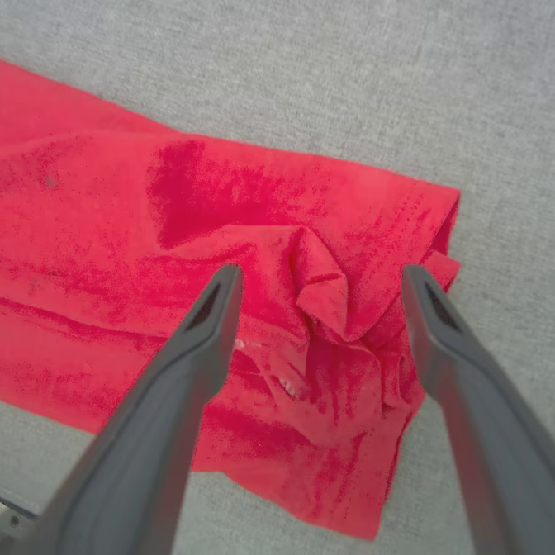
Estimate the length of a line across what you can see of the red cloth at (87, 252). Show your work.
Actual size ≈ 13.4 cm
Opposite edges: (39, 414), (130, 112)
Size in pixels = sqrt((130 - 39)^2 + (414 - 112)^2) = 315 px
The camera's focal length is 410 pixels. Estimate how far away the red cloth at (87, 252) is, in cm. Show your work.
Distance = focal length * actual size / size in pixels = 410 * 13.4 / 315 = 17.4 cm
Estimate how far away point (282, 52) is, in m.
0.187
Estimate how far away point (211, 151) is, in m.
0.162
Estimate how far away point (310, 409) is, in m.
0.148
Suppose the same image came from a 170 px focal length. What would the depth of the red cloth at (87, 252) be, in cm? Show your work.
Distance = focal length * actual size / size in pixels = 170 * 13.4 / 315 = 7.2 cm
